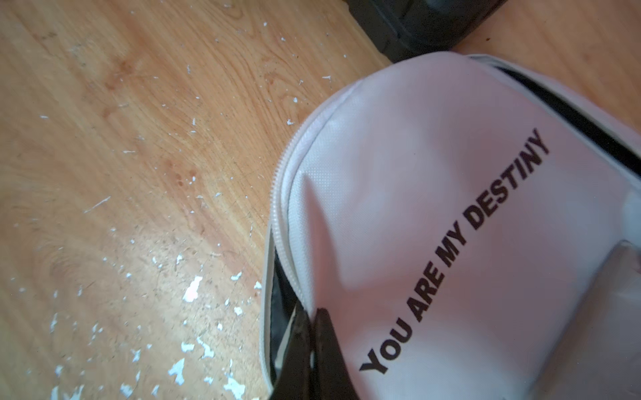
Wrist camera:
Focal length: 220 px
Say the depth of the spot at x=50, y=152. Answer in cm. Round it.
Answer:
17 cm.
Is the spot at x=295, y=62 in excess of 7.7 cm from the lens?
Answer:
yes
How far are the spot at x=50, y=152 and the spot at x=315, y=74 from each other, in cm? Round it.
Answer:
approx 21 cm
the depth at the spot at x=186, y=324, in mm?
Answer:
Roughly 169 mm.
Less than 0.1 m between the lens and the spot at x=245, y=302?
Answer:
no
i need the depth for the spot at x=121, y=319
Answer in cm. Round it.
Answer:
The depth is 17 cm.
